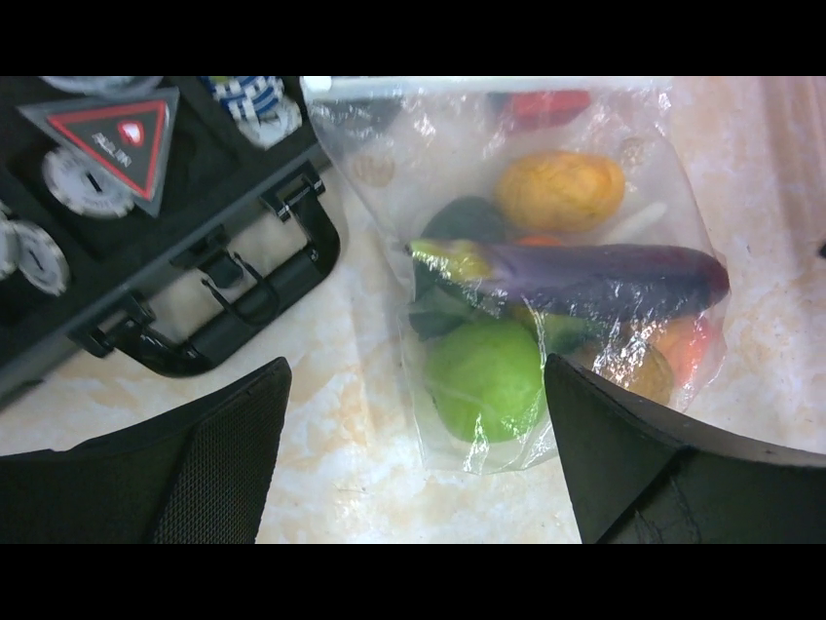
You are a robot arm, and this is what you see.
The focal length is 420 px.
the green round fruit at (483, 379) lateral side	Right.
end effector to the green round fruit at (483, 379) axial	0.041 meters.
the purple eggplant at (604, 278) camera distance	0.232 meters.
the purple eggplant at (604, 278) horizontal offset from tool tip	Right by 0.102 meters.
